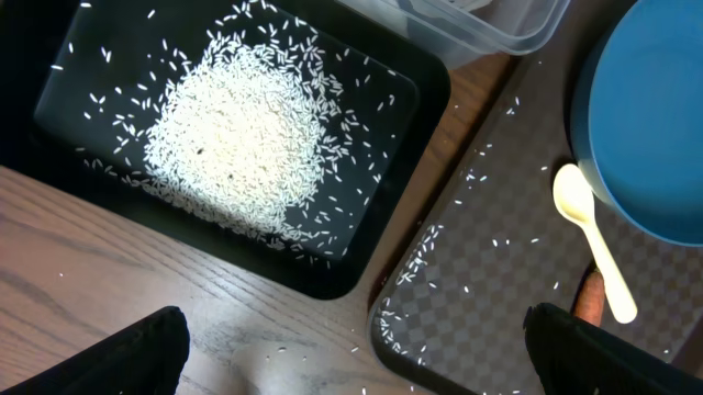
(1) Which half of the photo, right or left, would you crop off to keep the part of the black tray located at x=37, y=153?
Solution: right
(2) Mirror this picture across its vertical midline: is the black tray located at x=37, y=153 now right or left of centre?
Solution: right
